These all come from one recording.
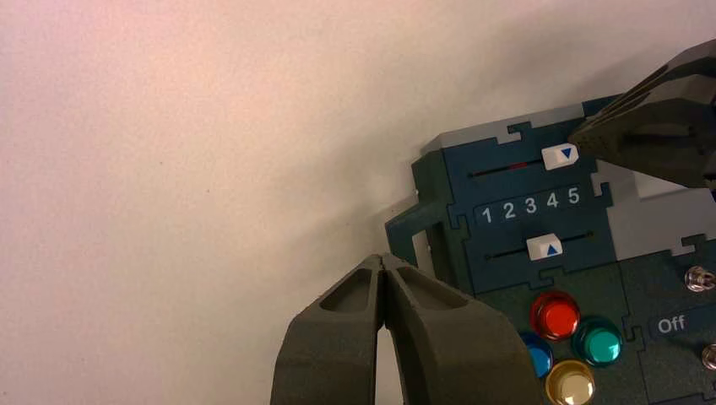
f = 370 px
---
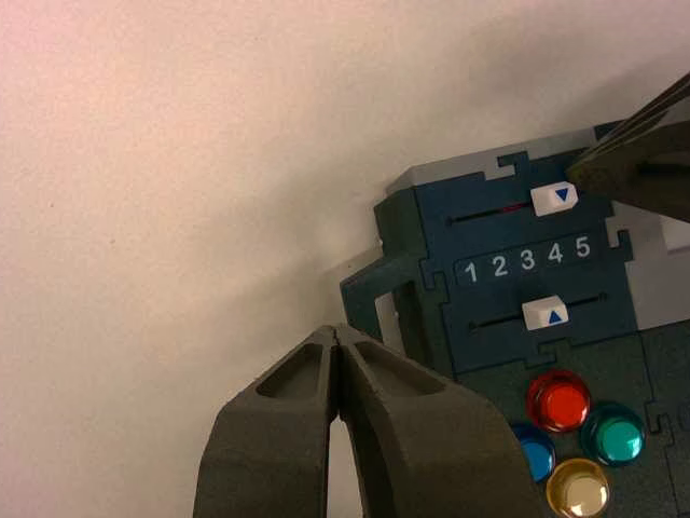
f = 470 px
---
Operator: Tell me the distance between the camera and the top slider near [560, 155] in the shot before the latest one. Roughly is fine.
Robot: 232 millimeters
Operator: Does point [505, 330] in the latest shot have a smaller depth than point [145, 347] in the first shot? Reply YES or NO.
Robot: YES
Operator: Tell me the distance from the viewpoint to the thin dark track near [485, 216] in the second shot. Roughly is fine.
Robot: 247 millimeters
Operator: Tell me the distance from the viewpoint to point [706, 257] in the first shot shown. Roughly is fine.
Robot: 243 millimeters
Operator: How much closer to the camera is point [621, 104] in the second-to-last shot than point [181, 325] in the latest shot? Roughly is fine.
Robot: 112 millimeters
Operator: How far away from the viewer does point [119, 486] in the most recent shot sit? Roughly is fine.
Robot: 313 millimeters
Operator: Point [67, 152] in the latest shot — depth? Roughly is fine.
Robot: 310 millimeters
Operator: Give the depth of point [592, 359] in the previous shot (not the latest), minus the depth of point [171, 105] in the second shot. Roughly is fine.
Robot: -82 millimeters
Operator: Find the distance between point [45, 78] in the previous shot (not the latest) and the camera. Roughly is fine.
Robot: 328 millimeters
